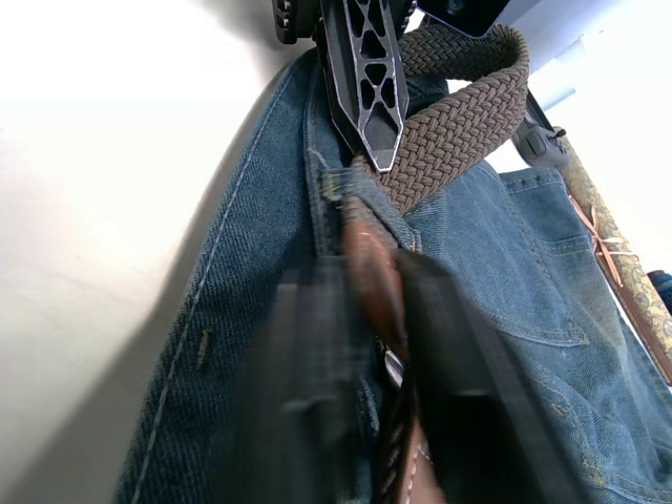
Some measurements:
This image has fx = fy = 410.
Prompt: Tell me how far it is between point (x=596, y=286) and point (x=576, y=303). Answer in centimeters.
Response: 3.7cm

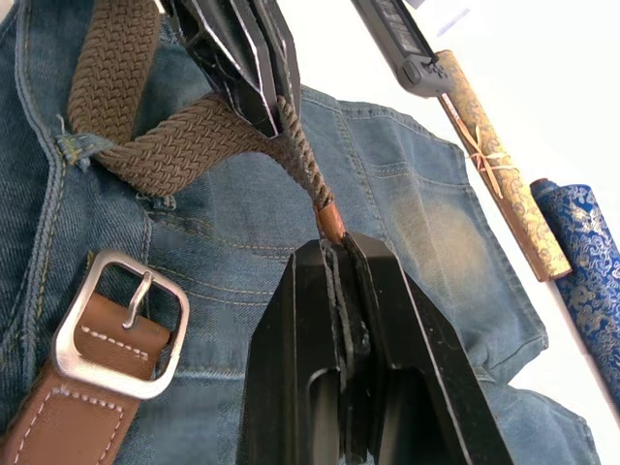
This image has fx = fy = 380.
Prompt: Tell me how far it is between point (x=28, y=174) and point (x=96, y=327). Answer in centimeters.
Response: 6.7cm

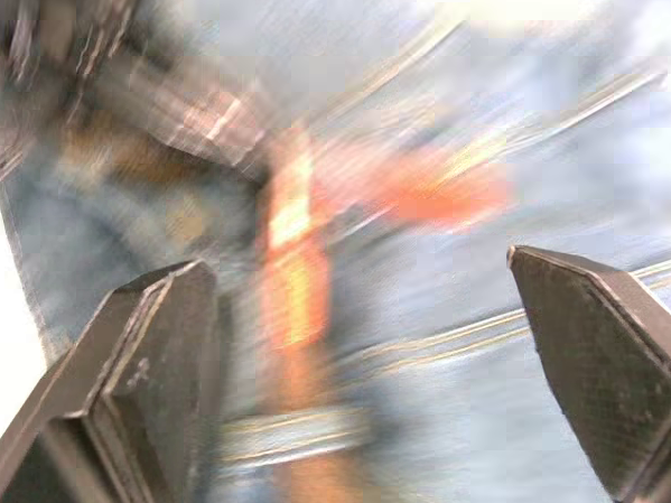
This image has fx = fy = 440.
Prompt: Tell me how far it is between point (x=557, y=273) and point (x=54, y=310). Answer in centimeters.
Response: 20.7cm

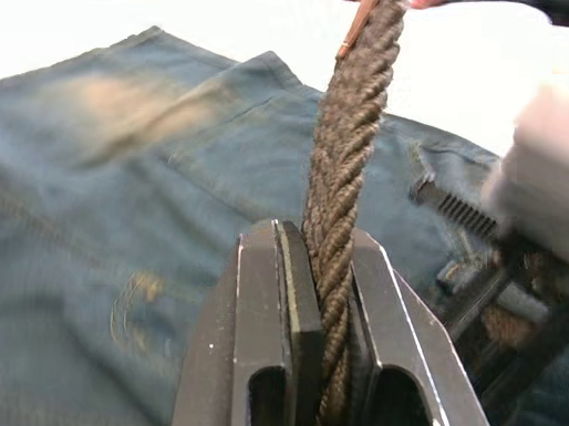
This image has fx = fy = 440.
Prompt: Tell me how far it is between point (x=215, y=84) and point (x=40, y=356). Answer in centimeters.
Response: 27.7cm

